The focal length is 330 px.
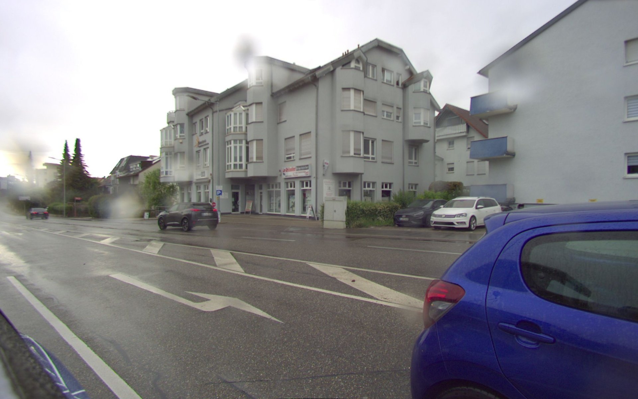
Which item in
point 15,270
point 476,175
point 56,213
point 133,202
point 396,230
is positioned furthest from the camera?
point 56,213

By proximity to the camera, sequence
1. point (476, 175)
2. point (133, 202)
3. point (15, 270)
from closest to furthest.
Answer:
point (15, 270) → point (476, 175) → point (133, 202)

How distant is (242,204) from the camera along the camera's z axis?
2990 cm

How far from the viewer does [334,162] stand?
22.4 metres

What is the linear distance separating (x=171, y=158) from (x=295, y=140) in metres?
16.6

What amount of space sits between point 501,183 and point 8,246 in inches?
956

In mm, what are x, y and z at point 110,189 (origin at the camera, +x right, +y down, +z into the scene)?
(-48055, -2093, 78146)

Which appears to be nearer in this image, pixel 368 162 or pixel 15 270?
pixel 15 270

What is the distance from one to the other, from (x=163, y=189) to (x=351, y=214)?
30.9 metres

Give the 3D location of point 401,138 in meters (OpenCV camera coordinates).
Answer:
(7.15, -4.77, 27.20)

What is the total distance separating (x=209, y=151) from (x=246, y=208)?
596 cm

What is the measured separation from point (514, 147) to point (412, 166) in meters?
9.29

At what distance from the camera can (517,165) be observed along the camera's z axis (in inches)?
762

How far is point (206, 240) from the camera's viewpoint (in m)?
13.3

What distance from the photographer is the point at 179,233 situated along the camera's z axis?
17.5 m

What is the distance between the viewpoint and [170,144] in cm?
3419

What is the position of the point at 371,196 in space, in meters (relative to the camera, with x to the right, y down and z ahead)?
(4.43, -0.17, 25.84)

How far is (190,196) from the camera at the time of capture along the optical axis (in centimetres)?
3326

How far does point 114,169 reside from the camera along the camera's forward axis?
256 feet

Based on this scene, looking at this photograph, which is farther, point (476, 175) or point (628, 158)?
point (476, 175)

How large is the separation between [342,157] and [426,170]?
10.8 m

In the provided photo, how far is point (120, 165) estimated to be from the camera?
248 feet

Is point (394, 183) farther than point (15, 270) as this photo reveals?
Yes
